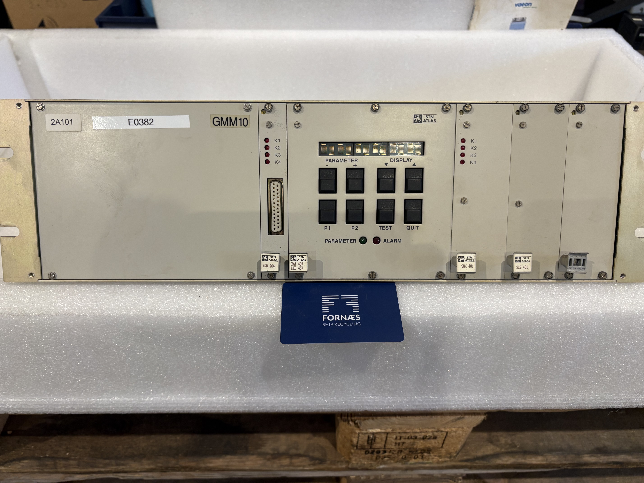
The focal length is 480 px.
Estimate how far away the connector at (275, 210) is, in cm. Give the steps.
Opposite edges: (275, 178), (276, 235)
Actual size ≈ 4.2 cm
Size in pixels = √((276 − 275)² + (235 − 178)²) = 57 px
Depth = focal length × actual size / size in pixels = 480 × 4.2 / 57 = 35.4 cm
